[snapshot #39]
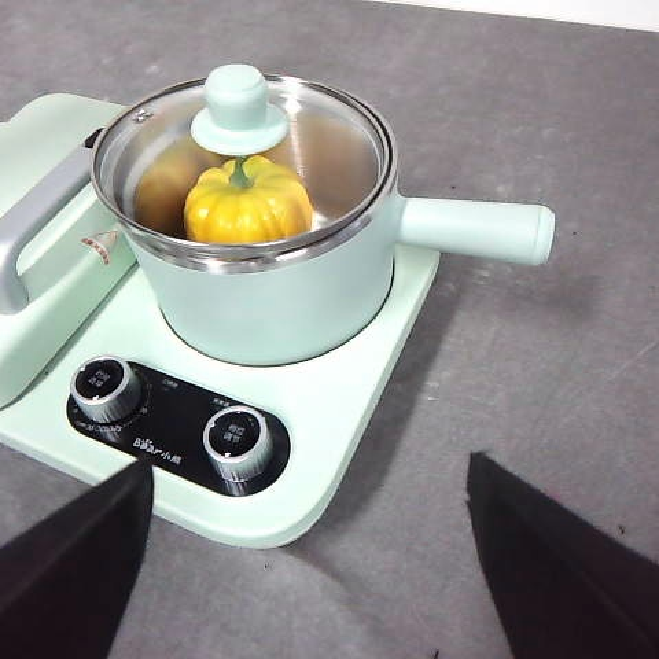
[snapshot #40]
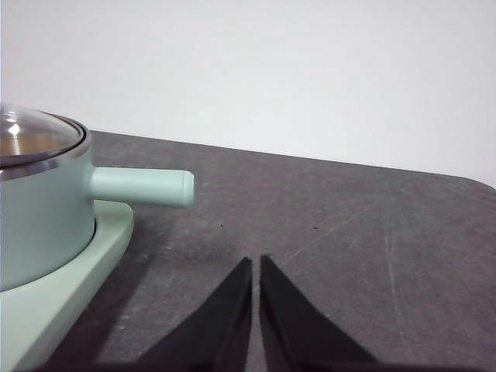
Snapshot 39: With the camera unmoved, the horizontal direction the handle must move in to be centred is left.
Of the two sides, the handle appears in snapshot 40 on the left.
